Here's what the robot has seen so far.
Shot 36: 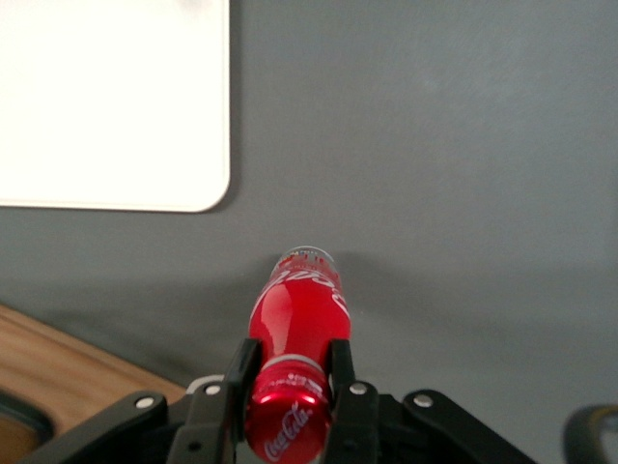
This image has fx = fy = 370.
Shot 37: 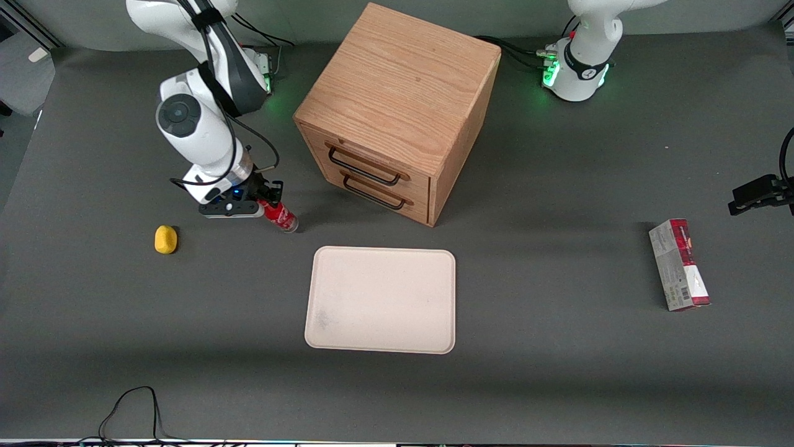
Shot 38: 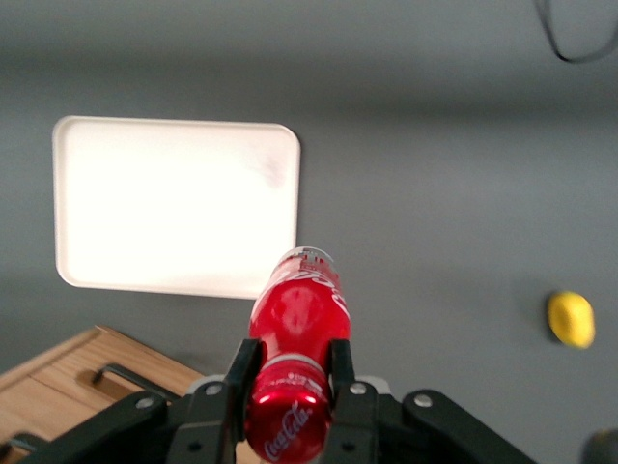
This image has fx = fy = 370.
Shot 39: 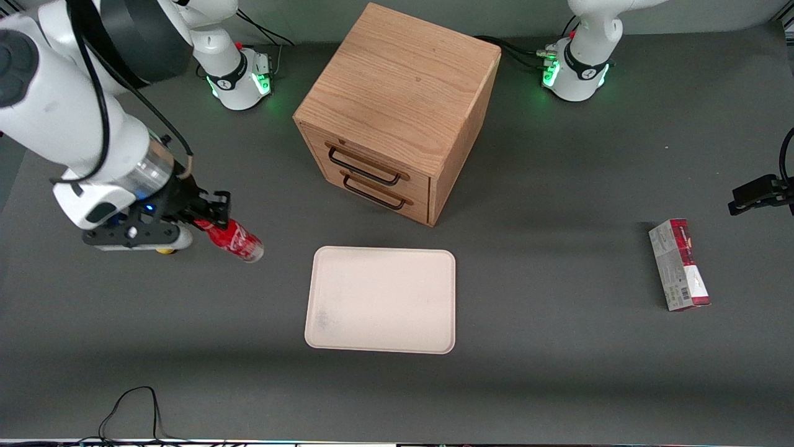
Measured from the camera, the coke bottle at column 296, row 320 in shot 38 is 16 centimetres away.
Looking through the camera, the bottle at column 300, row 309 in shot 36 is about 16 centimetres away.
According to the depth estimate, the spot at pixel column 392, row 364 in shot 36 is 36 centimetres from the camera.
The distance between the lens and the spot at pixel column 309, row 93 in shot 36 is 33 centimetres.
